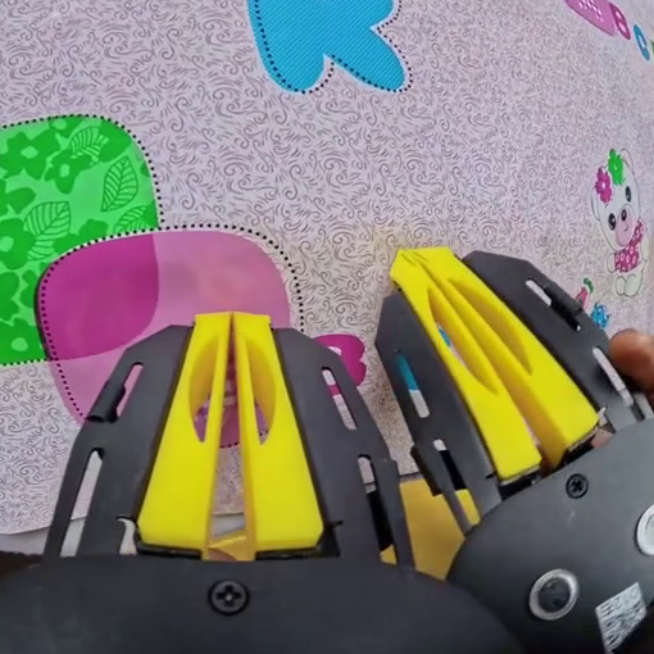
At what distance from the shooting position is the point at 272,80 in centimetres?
18.1

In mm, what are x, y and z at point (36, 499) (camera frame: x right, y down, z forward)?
(-206, 134, 188)

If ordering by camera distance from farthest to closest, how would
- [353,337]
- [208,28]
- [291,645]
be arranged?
1. [353,337]
2. [208,28]
3. [291,645]

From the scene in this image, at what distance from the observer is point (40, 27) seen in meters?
0.118

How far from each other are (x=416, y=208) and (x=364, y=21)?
0.424 feet

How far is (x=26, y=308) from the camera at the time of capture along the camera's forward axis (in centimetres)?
16.2

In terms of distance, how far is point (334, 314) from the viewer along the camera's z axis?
235 mm

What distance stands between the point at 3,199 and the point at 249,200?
147mm

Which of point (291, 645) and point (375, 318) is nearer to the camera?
point (291, 645)

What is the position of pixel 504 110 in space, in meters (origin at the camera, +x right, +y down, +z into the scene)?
(0.149, -0.161, 0.243)

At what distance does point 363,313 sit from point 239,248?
0.304 ft

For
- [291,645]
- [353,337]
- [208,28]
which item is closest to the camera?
[291,645]

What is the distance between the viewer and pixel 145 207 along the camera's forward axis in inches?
6.90

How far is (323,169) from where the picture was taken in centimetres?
20.7

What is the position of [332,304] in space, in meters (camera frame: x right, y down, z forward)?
(0.004, -0.014, 0.233)

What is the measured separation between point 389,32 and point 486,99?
0.292 ft

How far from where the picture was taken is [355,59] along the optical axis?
196 millimetres

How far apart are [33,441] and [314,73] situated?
305mm

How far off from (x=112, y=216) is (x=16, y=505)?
0.230 m

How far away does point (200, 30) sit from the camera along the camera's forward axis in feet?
0.516

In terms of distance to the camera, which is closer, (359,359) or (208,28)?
(208,28)

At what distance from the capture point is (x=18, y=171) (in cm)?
13.9
